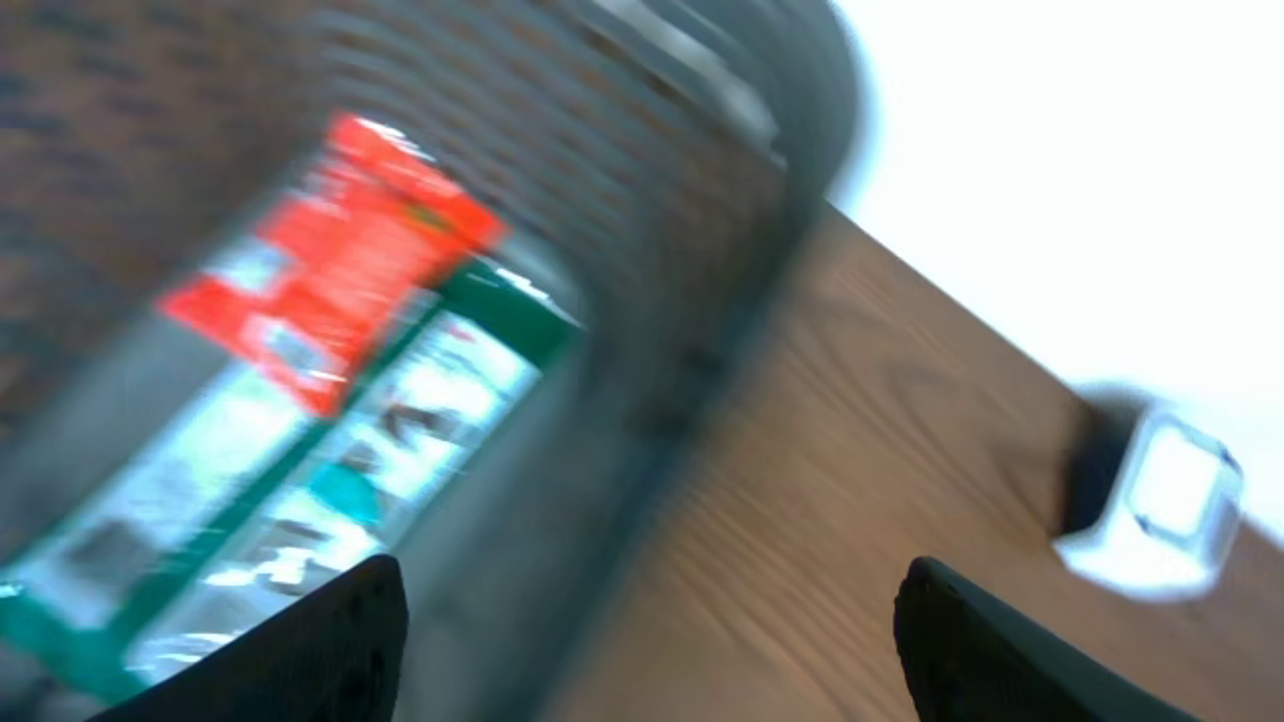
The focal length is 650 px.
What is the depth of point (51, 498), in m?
0.325
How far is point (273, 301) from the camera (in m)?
0.370
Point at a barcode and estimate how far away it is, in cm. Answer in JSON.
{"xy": [109, 560], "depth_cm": 32.2}
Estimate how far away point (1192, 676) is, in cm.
52.0
